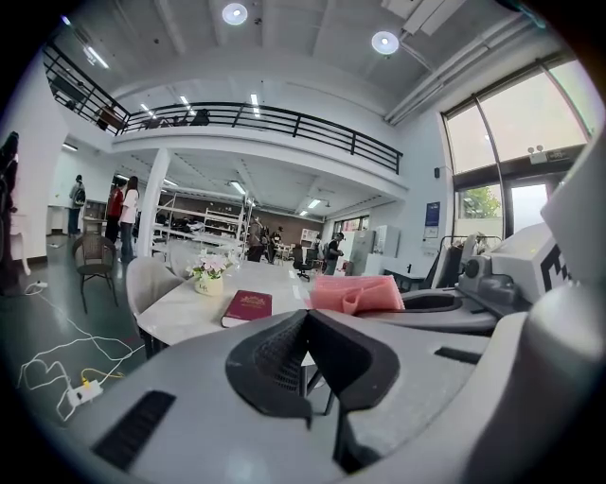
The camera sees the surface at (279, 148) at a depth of 238 centimeters.
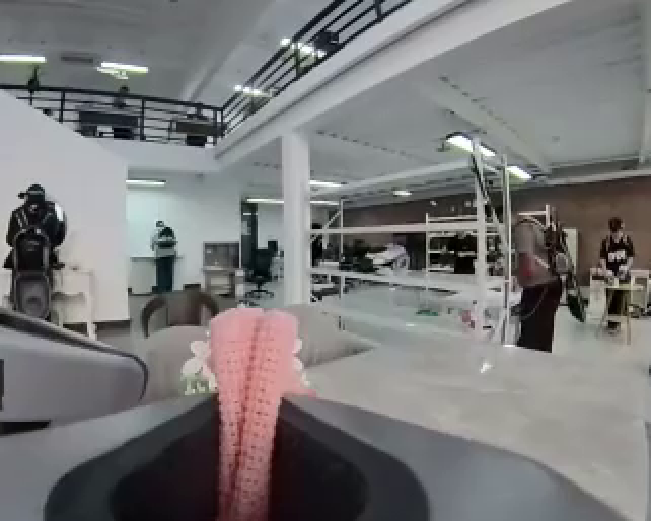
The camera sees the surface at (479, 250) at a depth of 206 centimeters.
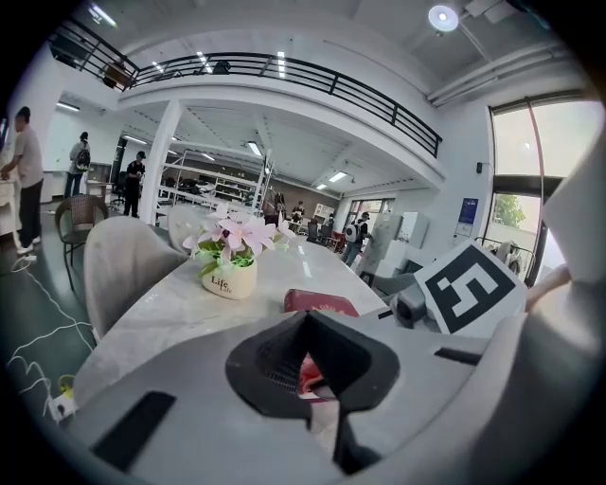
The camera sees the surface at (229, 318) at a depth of 23 centimeters.
